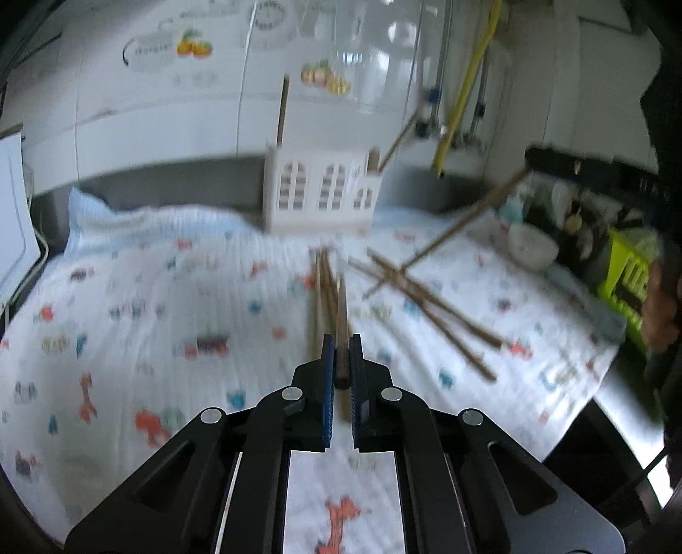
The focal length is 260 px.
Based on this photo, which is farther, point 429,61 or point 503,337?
point 429,61

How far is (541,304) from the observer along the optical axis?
352 mm

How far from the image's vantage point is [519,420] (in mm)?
178

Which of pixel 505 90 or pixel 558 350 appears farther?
pixel 505 90

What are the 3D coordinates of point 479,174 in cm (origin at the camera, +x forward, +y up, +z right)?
(64.4, 29.3, 39.2)

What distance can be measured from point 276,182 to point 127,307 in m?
0.26

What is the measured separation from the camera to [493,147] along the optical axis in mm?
595

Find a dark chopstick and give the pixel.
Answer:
(341,324)

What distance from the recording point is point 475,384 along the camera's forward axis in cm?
21.6

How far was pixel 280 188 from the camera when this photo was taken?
0.35 metres

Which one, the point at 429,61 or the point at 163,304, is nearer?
the point at 163,304

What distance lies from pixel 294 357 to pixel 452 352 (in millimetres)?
158

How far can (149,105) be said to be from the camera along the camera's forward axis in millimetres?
274

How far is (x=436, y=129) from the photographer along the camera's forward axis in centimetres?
45.4

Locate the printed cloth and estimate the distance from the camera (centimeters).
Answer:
[149, 307], 22.8 centimeters

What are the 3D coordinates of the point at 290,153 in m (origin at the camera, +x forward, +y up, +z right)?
(0.327, 0.167, -0.072)

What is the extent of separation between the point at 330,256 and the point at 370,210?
0.437ft

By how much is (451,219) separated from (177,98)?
0.63 m

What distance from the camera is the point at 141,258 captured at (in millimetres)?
293
